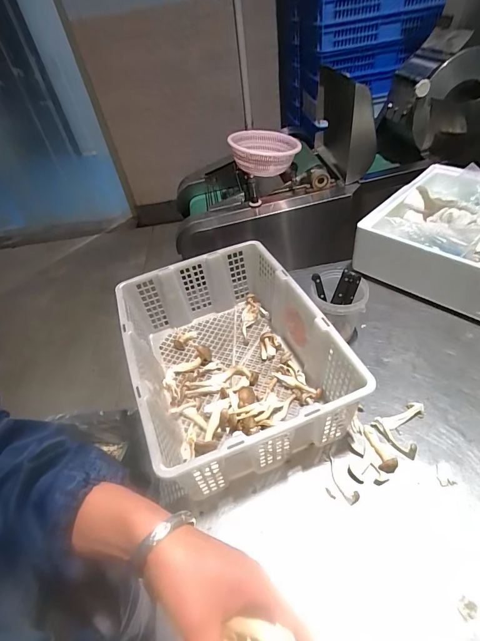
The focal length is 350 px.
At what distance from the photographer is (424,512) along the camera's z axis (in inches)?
22.04

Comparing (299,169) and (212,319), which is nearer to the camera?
(212,319)

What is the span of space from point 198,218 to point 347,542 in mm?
1221

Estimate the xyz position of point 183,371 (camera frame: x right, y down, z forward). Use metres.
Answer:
(-0.128, 0.115, 0.798)

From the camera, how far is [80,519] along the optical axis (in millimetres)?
288

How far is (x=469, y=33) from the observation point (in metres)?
1.881

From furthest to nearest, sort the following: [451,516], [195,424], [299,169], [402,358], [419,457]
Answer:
[299,169], [402,358], [195,424], [419,457], [451,516]

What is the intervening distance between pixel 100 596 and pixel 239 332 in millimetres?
592

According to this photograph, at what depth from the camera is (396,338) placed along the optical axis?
0.827m

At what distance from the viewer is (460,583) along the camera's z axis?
1.632ft

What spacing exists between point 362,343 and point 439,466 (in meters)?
0.299

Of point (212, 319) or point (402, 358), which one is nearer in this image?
point (402, 358)

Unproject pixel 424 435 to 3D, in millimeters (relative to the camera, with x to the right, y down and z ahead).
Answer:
(342, 212, 655)

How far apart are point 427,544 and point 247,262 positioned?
656 mm

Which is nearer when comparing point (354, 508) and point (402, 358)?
point (354, 508)

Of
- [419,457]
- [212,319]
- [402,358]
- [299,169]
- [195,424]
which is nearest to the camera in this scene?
[419,457]

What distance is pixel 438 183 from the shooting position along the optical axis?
3.849 ft

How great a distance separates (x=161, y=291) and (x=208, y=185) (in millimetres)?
1076

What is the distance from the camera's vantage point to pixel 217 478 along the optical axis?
1.925 feet

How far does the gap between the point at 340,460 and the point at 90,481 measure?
0.460 metres

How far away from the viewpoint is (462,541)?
20.94 inches

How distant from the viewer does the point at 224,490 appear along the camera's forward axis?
610 mm

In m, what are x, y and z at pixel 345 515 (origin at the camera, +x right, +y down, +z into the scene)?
(0.171, 0.316, 0.574)
